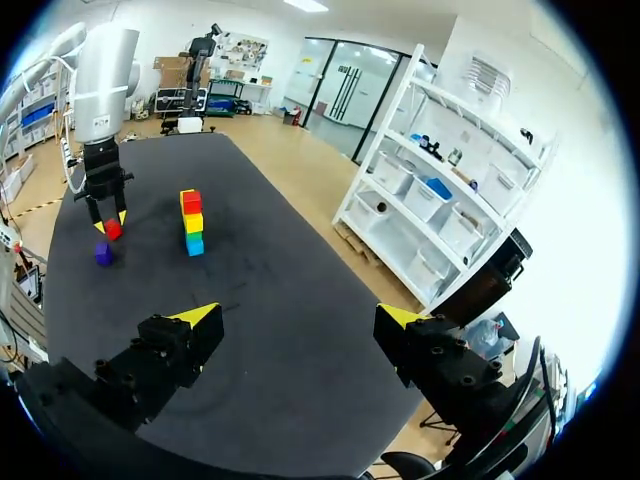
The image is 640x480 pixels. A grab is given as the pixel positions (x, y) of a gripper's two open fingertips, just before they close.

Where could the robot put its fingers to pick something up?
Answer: [[177, 214], [205, 210]]

